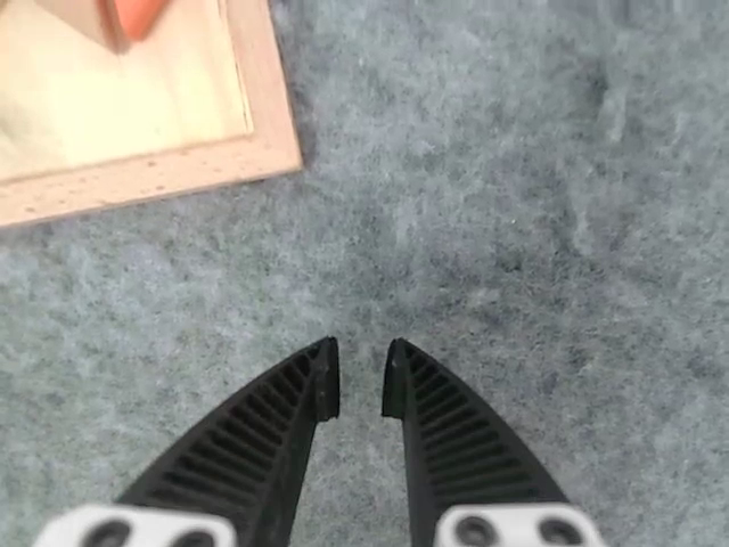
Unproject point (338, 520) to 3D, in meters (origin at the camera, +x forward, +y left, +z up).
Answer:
(0.147, 0.006, -0.072)

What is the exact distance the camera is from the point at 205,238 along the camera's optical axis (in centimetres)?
14.1

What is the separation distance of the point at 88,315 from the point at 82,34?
0.236ft

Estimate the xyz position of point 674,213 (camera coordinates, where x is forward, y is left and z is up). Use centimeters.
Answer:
(15.0, -9.1, 1.6)

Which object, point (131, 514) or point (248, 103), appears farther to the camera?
point (248, 103)

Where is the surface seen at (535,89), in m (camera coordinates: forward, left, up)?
(0.144, -0.049, 0.049)

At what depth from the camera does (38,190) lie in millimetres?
130

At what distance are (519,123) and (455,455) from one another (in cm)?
9.5

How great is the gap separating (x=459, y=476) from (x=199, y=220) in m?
0.094

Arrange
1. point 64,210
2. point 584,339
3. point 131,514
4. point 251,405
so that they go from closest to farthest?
1. point 131,514
2. point 251,405
3. point 64,210
4. point 584,339

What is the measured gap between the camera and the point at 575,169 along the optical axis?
146 millimetres

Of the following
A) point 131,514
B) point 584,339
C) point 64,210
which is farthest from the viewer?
point 584,339

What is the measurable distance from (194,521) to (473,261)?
9.9 cm

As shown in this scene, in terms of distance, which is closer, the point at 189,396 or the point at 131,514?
the point at 131,514

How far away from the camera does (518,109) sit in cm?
14.4

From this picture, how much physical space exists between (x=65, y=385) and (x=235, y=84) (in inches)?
3.62

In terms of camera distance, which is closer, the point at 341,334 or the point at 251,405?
the point at 251,405

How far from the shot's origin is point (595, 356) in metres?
0.151

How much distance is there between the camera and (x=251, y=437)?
0.094 metres

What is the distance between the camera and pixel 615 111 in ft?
0.477

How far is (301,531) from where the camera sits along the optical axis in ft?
0.482

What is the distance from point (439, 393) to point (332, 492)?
59 mm

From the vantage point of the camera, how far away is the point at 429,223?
0.474 feet
